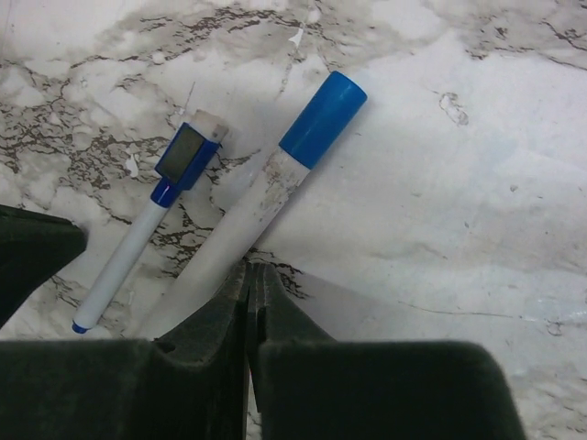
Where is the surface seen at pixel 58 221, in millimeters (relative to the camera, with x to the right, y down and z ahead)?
(-99, 1, 162)

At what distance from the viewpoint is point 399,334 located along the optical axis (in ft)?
0.460

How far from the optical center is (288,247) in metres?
0.150

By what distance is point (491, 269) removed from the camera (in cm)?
13.2

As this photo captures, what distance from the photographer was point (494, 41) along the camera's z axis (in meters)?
0.131

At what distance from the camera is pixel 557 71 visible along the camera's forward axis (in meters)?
0.126

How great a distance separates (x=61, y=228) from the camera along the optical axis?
15.6 cm

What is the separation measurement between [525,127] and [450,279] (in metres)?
0.054

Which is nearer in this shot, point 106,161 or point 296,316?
point 296,316

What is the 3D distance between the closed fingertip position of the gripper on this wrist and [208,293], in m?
0.020

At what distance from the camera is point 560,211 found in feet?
0.416

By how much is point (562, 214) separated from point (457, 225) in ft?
0.100

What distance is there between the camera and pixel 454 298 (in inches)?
5.32

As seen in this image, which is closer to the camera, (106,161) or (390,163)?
(390,163)

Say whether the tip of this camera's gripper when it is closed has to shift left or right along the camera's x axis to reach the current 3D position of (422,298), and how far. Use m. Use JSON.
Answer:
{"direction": "right", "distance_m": 0.058}

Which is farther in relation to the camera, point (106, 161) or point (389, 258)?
point (106, 161)

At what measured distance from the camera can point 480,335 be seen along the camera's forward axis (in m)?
0.133

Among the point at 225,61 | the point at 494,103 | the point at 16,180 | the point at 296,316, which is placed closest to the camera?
the point at 296,316

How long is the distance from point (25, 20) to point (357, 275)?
193mm

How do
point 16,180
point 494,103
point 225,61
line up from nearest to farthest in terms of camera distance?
1. point 494,103
2. point 225,61
3. point 16,180

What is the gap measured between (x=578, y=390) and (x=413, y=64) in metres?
0.117

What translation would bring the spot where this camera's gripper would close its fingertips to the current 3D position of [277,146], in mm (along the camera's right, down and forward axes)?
(8, -47, 2)

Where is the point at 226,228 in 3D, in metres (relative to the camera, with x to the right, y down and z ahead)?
(-0.025, 0.003, 0.144)

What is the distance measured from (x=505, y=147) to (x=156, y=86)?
134 mm

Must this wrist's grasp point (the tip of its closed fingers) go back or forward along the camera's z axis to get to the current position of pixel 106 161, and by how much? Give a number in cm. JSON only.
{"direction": "forward", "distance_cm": 2.3}

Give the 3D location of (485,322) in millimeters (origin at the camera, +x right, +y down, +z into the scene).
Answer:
(63, 34, 133)

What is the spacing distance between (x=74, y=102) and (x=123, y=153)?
3.6cm
